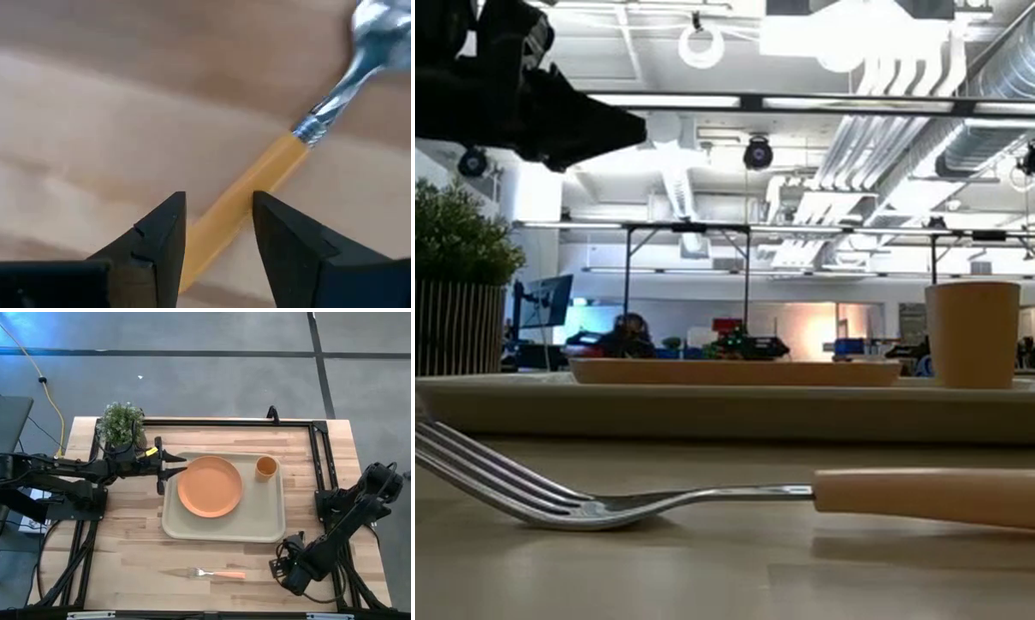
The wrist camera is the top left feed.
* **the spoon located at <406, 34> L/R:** right
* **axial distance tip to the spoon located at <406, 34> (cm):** 0.9
